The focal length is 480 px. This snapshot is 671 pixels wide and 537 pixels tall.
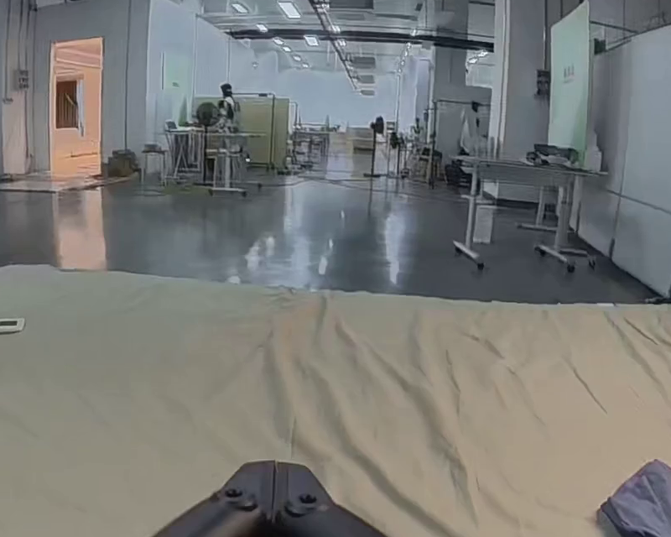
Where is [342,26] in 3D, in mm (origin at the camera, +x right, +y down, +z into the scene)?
(173, -3903, 7069)

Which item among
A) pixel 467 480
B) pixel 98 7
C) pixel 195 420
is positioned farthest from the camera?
pixel 98 7

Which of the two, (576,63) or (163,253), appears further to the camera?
(576,63)

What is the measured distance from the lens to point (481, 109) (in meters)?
6.84

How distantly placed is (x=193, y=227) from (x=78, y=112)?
14.917ft

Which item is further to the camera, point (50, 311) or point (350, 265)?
point (350, 265)

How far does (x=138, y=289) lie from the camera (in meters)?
1.03

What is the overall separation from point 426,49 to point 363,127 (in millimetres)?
1594

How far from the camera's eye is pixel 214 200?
17.109 ft

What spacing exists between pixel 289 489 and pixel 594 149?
4.19 m

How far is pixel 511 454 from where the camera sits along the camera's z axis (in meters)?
0.55

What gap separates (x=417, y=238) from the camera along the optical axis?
401.3cm

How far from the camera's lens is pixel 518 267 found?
11.010 ft

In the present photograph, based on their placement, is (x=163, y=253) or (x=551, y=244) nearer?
(x=163, y=253)

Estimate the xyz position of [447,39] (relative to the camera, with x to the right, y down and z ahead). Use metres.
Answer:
(1.769, -3.475, 6.660)

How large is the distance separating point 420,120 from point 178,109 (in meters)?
3.76

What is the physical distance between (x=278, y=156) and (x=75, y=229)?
140.30 inches

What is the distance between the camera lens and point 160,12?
251.60 inches

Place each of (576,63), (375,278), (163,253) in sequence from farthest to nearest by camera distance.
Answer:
(576,63) > (163,253) > (375,278)

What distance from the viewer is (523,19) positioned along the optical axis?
17.599 feet

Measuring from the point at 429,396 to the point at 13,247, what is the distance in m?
3.63

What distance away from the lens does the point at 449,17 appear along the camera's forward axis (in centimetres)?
676.0

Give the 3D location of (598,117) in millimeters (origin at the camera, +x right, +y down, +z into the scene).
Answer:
(2430, -1359, 3828)
